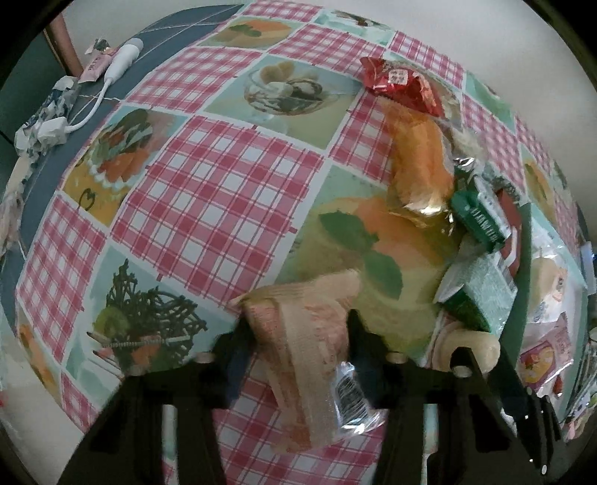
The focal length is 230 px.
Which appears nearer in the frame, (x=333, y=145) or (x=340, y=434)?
(x=340, y=434)

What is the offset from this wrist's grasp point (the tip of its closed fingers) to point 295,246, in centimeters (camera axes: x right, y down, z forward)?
(-0.1, -4.1, 0.5)

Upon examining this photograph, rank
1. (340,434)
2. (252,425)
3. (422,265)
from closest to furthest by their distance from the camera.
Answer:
(340,434) < (252,425) < (422,265)

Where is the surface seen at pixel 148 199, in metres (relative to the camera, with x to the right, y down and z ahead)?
(-0.107, -0.041, 0.135)

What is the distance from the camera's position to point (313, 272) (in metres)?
0.133

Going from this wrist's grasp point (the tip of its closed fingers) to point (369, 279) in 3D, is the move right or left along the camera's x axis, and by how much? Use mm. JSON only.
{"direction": "right", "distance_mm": 44}

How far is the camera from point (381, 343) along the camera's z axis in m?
0.086

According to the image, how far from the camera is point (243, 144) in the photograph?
14.9cm

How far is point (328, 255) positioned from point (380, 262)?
0.110ft

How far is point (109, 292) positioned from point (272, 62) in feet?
0.851

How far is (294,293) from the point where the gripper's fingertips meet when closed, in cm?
3.4

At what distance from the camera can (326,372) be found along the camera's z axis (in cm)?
9.4

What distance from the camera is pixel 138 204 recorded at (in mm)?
134

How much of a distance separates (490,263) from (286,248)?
139 millimetres

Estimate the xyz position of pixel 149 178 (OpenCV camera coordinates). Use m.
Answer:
(-0.111, -0.058, 0.139)

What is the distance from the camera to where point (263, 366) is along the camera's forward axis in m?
0.120

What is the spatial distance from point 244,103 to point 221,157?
0.062 metres

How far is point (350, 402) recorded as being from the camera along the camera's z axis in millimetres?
94

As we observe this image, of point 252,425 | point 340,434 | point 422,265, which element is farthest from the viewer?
point 422,265

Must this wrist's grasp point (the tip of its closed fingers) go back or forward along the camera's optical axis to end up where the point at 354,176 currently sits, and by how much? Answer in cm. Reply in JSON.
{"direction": "forward", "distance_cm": 2.0}

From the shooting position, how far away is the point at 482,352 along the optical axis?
0.094 metres

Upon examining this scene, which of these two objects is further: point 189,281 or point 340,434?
point 189,281

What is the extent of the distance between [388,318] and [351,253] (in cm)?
4.7

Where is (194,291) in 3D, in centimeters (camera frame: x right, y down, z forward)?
(-6.1, 2.1, 12.5)

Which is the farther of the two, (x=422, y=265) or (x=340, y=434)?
(x=422, y=265)

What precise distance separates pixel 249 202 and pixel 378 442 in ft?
0.603

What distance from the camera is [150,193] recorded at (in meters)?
0.136
